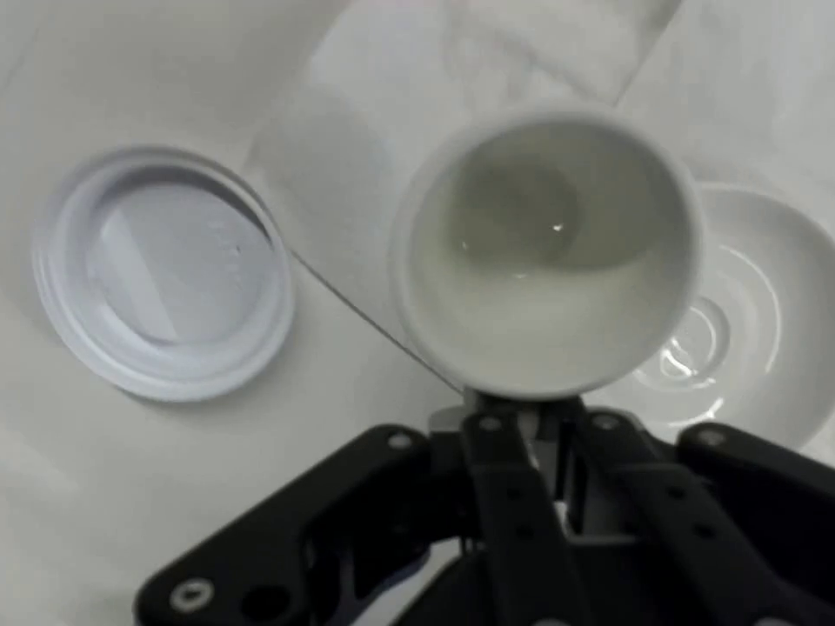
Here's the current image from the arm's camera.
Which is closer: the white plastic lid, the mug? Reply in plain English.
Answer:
It looks like the mug is nearer.
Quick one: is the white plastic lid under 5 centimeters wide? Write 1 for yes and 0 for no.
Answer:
0
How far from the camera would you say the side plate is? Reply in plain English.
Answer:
Roughly 22.6 centimeters.
